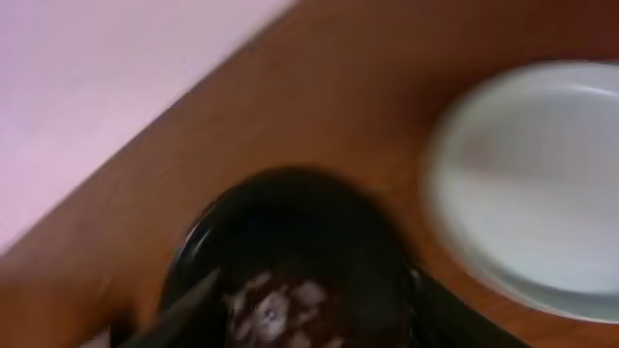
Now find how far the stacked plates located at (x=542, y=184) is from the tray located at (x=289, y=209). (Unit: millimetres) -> Looks like 248 millimeters.
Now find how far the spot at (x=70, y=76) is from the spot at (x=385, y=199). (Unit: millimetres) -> Looks like 485 millimeters.
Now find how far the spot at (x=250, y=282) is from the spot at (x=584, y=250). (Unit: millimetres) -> Looks like 320 millimeters.
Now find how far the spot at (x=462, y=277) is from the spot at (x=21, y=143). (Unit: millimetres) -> Looks like 687 millimeters.
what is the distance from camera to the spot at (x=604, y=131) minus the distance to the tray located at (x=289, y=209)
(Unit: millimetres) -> That's about -126 millimeters.
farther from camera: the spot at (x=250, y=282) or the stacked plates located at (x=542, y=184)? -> I'd go with the spot at (x=250, y=282).
